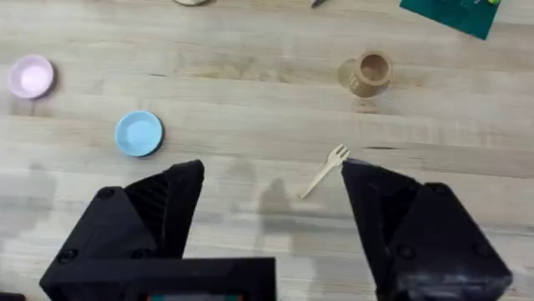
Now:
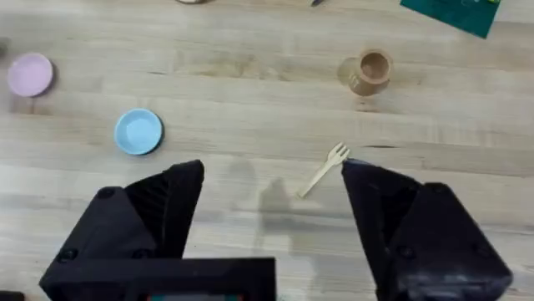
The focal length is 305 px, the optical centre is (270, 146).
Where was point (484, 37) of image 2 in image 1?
[484, 38]
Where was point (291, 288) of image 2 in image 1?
[292, 289]
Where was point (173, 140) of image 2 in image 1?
[174, 141]
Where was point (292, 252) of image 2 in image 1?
[292, 252]
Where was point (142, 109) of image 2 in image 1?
[142, 112]
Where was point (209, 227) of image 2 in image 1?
[210, 228]
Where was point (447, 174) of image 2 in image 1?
[447, 175]
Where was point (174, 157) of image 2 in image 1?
[175, 158]
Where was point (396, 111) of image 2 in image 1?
[396, 112]
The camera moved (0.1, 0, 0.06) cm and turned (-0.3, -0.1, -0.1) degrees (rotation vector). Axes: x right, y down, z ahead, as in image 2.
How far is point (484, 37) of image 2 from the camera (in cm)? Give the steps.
Same point in image 1: (484, 38)
Lens distortion: small
Without the rotation = (484, 38) rotated by (0.3, 0.1, 0.1) degrees = (485, 36)
Parallax in x = 485 − 484 = 1 px, too small to triangulate
Depth by eye ≈ 53.6 cm
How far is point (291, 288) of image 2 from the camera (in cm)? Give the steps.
Same point in image 1: (292, 289)
Lens distortion: small
Without the rotation = (292, 289) rotated by (0.3, 0.1, 0.1) degrees = (292, 287)
Parallax in x = 292 − 291 = 1 px, too small to triangulate
Depth by eye ≈ 47.7 cm
